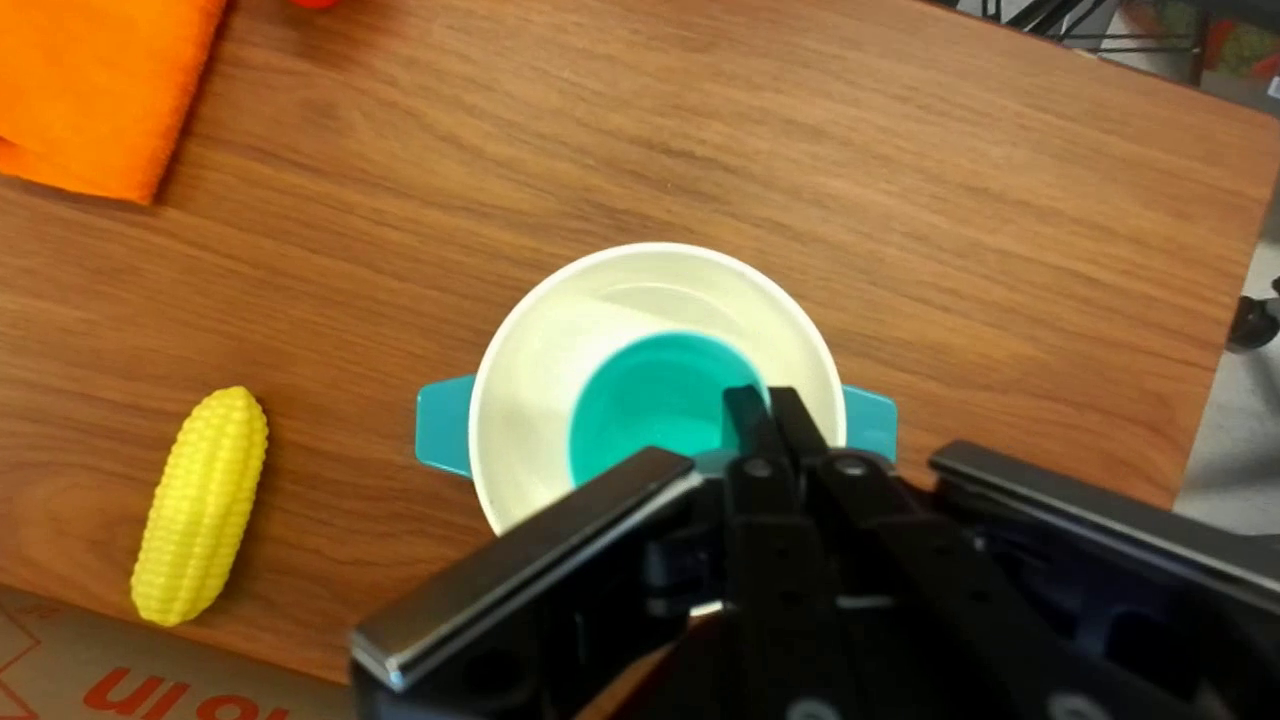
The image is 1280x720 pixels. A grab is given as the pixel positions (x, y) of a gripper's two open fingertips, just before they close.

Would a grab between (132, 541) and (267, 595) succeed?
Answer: Yes

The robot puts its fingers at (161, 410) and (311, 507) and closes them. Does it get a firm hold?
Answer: Yes

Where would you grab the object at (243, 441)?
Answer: [[133, 475], [316, 507]]

